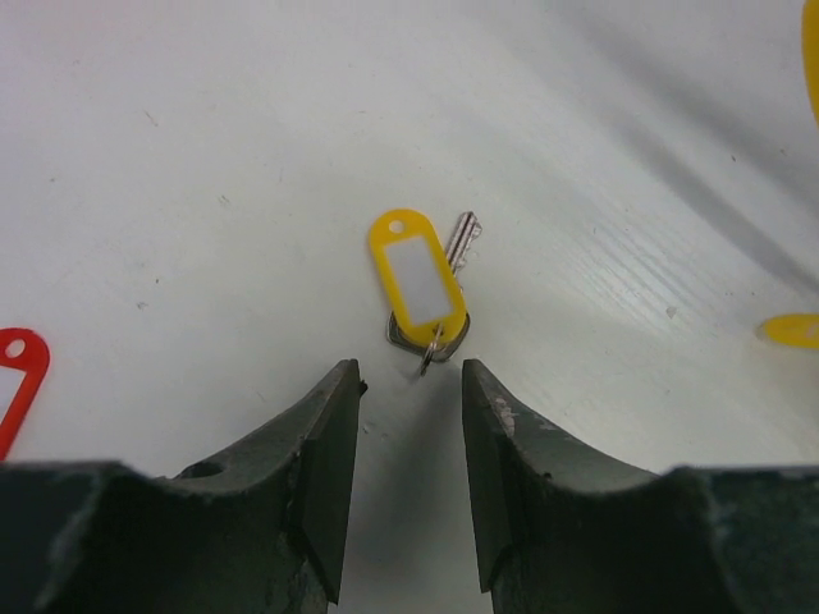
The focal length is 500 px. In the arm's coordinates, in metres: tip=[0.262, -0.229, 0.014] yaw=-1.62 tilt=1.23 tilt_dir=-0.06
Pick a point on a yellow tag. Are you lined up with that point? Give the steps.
Yellow tag: pixel (416, 288)
Where the gripper would land if lowered straight down: (409, 373)
Error right in the image ≈ 0.003 m
Error up in the image ≈ 0.027 m
Image right, in the arm's axes = (cos(yaw), sin(yaw)) = (cos(-1.62), sin(-1.62)) = (-0.049, -0.999)
Image up, in the arm's axes = (-sin(yaw), cos(yaw)) = (0.999, -0.049)
Move = error right × image right + error up × image up = 0.003 × (-0.049, -0.999) + 0.027 × (0.999, -0.049) = (0.027, -0.004) m
Target = tip + move = (0.262, -0.229) + (0.027, -0.004) = (0.289, -0.233) m
Length of the move = √(0.027² + (-0.004)²) = 0.027 m
Lined up (within 0.02 m)? 0.027 ≥ 0.02, so no
